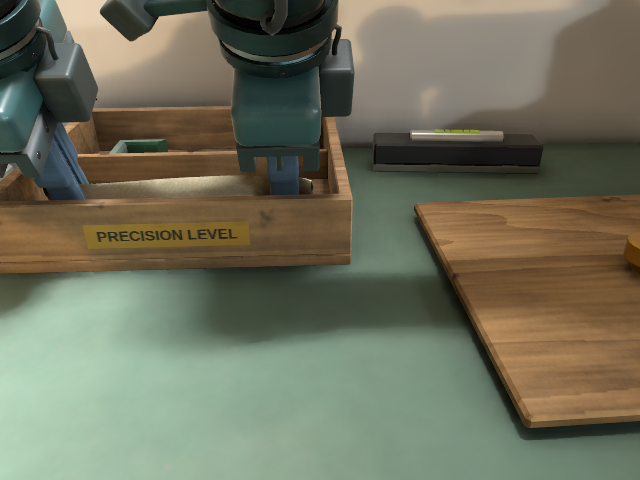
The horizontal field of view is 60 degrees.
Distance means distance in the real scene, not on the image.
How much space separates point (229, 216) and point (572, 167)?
1.201ft

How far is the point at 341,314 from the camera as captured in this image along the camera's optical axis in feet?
1.120

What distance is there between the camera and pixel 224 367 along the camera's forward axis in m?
0.300

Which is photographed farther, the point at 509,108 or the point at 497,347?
the point at 509,108

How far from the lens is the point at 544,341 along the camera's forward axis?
0.298 m

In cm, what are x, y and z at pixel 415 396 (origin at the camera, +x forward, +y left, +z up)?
(28.1, -4.8, -7.9)

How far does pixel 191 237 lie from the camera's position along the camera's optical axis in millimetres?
375

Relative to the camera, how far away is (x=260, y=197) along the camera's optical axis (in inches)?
14.53

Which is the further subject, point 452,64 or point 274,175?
point 452,64

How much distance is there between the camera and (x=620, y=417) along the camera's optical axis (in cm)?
25.5

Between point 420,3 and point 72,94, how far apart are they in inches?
14.27

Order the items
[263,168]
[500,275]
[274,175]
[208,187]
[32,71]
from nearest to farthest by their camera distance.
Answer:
[32,71], [500,275], [274,175], [208,187], [263,168]

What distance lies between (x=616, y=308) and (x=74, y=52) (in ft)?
1.144

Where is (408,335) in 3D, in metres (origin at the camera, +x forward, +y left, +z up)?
(0.323, -0.052, -0.056)

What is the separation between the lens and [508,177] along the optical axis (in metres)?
0.530

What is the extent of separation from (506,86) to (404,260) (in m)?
0.294

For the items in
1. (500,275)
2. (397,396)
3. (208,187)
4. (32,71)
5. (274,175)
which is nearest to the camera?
(397,396)

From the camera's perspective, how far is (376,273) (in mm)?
382

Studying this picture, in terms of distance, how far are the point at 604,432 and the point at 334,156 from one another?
0.265 meters

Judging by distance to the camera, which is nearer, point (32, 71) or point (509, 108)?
point (32, 71)

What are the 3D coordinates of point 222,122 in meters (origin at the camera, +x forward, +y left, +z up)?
(0.565, 0.100, 0.120)

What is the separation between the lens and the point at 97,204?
1.187ft

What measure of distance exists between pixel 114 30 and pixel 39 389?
15.25 inches
